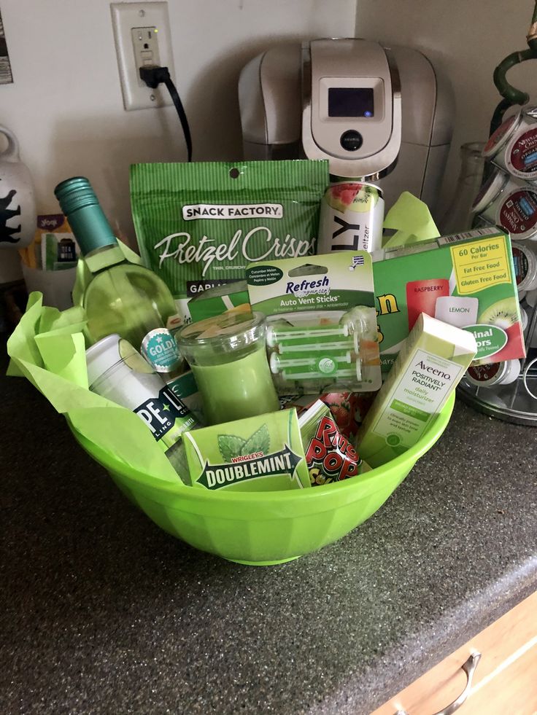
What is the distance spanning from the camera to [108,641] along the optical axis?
467mm

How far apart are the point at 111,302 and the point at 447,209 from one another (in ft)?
1.93

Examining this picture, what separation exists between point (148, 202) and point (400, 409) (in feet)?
1.30

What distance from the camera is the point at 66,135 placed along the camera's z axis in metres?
0.86

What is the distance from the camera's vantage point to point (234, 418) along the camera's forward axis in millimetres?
514

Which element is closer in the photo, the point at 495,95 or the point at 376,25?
the point at 495,95

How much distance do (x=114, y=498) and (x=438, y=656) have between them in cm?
35

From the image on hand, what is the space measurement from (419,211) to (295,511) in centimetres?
41

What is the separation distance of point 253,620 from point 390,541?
16cm

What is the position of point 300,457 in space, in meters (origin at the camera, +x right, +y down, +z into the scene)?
(0.03, 0.08, 0.45)

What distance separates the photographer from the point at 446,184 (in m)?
0.95

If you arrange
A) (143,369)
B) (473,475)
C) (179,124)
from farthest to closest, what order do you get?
(179,124) → (473,475) → (143,369)

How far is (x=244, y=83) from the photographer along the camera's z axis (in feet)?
2.74

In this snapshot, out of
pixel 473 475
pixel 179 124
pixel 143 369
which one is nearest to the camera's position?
pixel 143 369

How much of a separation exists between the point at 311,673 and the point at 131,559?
0.20 m

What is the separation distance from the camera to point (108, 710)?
1.38 feet

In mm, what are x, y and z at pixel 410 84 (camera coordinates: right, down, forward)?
(200, -385, 795)

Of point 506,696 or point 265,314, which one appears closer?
point 265,314

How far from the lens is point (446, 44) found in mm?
892

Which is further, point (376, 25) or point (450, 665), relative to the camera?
point (376, 25)

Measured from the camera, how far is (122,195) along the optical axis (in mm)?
945

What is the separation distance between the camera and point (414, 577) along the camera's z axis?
1.69 feet

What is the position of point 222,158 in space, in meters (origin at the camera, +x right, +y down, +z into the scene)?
(-0.08, -0.36, 1.03)
